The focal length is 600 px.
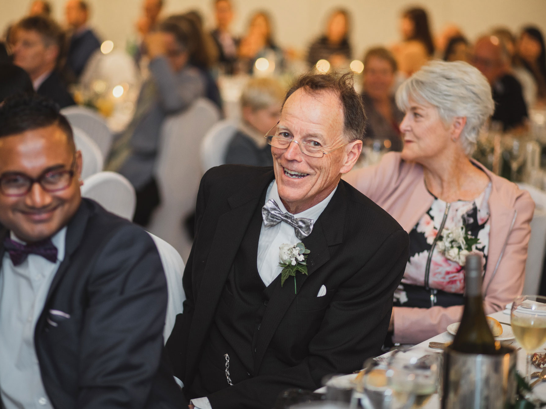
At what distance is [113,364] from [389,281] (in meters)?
0.85

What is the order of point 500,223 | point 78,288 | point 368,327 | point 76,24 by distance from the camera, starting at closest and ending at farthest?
point 78,288, point 368,327, point 500,223, point 76,24

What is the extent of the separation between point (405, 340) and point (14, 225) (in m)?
1.50

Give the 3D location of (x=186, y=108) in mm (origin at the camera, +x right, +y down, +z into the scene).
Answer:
(-654, -728, 4544)

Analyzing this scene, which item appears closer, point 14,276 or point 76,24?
point 14,276

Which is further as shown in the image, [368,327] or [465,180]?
[465,180]

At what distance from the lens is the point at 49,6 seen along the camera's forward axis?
881 centimetres

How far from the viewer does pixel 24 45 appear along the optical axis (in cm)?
407

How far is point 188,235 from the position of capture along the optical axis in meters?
4.63

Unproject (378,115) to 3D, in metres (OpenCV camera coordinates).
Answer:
(0.82, -0.70, 4.73)

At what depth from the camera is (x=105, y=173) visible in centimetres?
243

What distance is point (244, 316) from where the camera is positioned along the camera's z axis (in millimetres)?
1844

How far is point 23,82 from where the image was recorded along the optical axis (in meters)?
2.75

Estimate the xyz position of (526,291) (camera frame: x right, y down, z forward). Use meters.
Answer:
(1.14, 0.39, 2.73)

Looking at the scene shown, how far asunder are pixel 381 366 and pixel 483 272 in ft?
4.32

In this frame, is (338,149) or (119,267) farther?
(338,149)

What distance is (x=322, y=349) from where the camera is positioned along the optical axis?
172cm

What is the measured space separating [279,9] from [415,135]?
9641mm

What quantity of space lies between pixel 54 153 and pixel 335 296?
0.90m

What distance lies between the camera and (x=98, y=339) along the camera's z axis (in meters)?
1.33

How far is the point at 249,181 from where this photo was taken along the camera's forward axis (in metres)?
2.01

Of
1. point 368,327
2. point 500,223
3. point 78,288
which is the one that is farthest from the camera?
point 500,223

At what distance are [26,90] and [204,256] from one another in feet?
4.68
